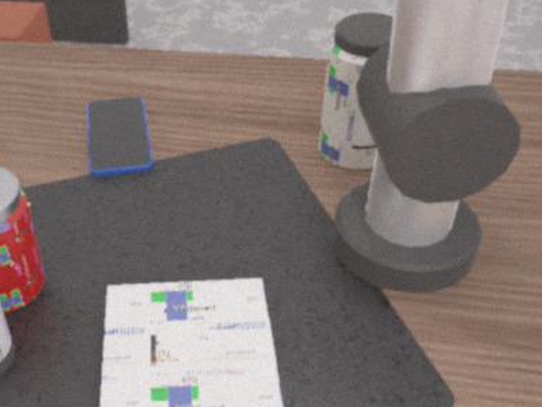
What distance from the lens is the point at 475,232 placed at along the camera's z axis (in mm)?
677

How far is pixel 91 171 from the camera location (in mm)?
771

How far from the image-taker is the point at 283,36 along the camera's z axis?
2470mm

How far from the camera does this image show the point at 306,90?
926 mm

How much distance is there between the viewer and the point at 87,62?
0.970m

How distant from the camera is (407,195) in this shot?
595 millimetres
